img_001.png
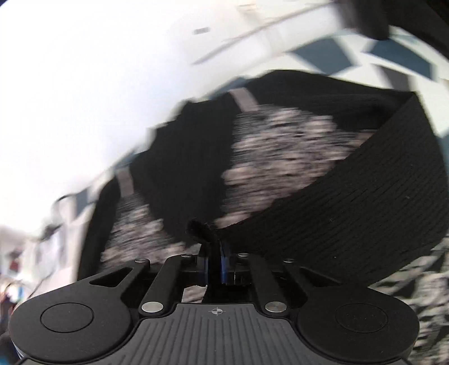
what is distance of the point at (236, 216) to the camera ~8 inches
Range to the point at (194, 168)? ~11 inches
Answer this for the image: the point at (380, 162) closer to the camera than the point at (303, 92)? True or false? true
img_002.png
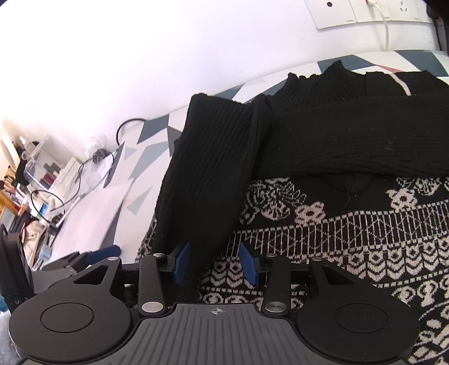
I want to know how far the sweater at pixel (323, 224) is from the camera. ~6 inches
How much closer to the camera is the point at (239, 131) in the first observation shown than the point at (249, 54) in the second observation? 3 inches
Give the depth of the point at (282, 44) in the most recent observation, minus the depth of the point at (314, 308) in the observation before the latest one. 10 inches
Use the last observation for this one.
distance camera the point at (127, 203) ~14 inches
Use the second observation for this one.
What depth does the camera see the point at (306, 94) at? ~10 inches
